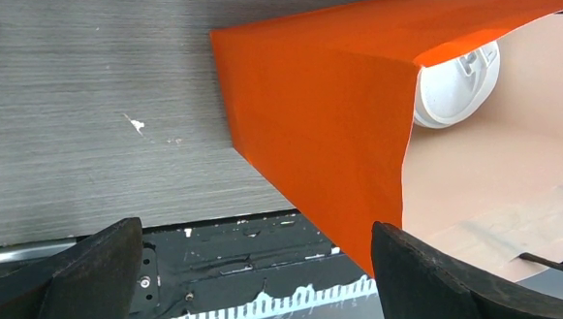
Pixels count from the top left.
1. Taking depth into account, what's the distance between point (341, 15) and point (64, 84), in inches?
8.8
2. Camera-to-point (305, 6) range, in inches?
15.6
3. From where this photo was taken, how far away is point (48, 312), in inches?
3.2
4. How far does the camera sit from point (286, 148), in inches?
10.4
